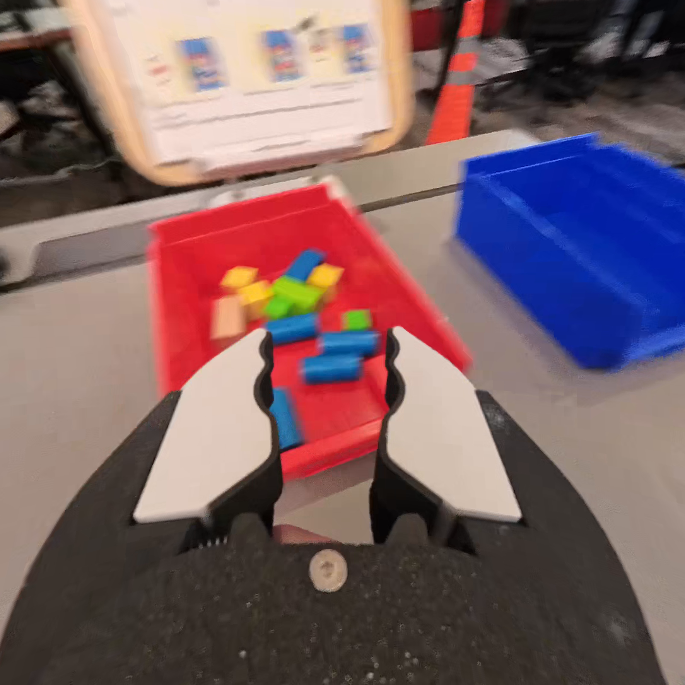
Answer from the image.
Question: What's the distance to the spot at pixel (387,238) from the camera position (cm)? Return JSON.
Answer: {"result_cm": 49}

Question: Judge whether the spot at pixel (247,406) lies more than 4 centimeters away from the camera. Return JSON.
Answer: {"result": true}

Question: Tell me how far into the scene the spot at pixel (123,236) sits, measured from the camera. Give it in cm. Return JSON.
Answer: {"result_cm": 50}

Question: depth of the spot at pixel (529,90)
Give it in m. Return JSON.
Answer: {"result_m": 2.74}

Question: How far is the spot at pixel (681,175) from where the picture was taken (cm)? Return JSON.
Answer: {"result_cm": 38}

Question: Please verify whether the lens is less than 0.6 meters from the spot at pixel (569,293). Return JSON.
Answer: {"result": true}

